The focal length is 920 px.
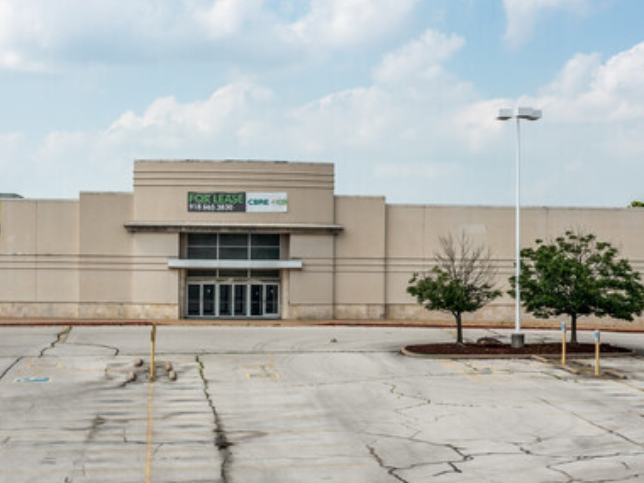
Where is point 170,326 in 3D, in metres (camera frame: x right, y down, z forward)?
(-8.50, 4.74, 51.83)

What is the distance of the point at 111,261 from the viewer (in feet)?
180

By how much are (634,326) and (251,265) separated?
23215 mm

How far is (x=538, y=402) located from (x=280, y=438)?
902cm

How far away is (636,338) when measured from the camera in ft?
155

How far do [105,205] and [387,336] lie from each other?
762 inches

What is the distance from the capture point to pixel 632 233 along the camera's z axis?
185 ft

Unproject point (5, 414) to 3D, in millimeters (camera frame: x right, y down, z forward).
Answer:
(-8709, 4760, 25604)

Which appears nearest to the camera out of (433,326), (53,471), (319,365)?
(53,471)

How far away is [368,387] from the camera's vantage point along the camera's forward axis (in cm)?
3054

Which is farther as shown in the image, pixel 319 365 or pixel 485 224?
pixel 485 224

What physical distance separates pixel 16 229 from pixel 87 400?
2985 cm

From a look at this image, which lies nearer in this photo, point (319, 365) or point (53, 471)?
point (53, 471)

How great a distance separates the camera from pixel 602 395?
2923 cm

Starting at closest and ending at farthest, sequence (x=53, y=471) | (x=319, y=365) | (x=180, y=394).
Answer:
(x=53, y=471), (x=180, y=394), (x=319, y=365)

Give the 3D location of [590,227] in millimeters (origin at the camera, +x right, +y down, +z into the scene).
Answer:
(16349, -823, 56022)

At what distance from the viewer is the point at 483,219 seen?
55968 mm

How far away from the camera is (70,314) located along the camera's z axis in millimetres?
54872

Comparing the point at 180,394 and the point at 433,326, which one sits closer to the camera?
the point at 180,394

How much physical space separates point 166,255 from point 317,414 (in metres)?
30.6

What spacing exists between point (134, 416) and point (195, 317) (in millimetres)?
29999

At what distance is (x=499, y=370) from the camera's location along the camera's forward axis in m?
34.4

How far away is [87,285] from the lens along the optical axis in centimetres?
5479
